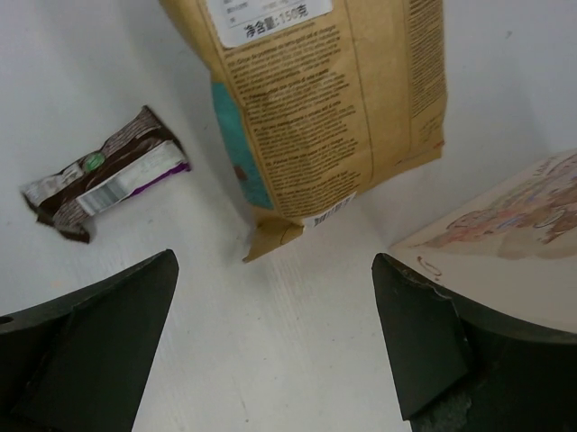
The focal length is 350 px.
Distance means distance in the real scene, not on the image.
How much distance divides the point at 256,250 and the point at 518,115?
12.01 inches

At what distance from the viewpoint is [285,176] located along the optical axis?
20.6 cm

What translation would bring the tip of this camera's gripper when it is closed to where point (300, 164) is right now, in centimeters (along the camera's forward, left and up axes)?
(5.1, -1.3, 4.9)

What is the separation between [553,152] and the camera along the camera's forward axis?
0.367 metres

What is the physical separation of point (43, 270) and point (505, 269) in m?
0.317

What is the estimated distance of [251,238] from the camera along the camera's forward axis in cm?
30.0

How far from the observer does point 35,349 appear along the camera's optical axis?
67 millimetres

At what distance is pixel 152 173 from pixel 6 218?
0.117 metres

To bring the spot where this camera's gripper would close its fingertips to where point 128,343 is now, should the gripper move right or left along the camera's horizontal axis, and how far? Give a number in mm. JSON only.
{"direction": "left", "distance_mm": 42}

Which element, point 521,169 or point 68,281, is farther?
point 521,169

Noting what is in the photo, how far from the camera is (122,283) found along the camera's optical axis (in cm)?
10.3

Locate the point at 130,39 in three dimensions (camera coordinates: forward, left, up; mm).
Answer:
(288, 131, 150)

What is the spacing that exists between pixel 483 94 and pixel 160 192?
1.067 ft

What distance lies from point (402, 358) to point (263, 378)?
213mm

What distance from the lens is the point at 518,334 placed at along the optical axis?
0.218ft

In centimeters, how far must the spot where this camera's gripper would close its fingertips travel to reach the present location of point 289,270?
15.9

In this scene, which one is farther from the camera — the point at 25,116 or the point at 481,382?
the point at 25,116

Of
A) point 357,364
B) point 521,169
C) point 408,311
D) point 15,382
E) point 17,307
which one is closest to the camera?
point 15,382

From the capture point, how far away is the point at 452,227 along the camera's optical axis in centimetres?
30.5

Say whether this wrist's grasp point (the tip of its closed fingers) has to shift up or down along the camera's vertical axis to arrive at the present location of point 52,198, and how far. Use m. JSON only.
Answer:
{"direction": "up", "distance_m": 0.033}

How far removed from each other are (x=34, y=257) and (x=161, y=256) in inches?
7.75

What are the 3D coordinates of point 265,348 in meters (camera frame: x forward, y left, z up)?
(0.299, 0.020, -0.108)

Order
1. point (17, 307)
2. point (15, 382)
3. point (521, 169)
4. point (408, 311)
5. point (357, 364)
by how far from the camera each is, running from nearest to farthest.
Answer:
1. point (15, 382)
2. point (408, 311)
3. point (17, 307)
4. point (357, 364)
5. point (521, 169)

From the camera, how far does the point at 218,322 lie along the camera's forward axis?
0.292 metres

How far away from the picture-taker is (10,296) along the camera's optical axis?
26.3 cm

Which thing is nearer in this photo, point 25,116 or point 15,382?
point 15,382

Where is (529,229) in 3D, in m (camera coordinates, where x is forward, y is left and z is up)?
(0.200, -0.138, -0.005)
